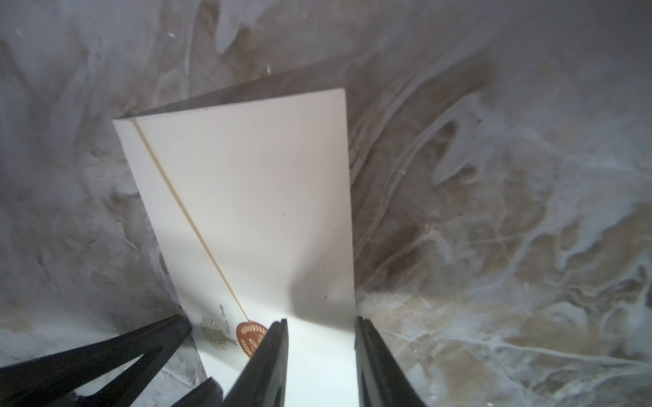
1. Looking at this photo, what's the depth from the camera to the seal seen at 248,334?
13.0 cm
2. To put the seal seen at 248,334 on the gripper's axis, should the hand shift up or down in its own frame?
down
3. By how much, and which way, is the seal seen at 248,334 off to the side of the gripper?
left 4.2 cm
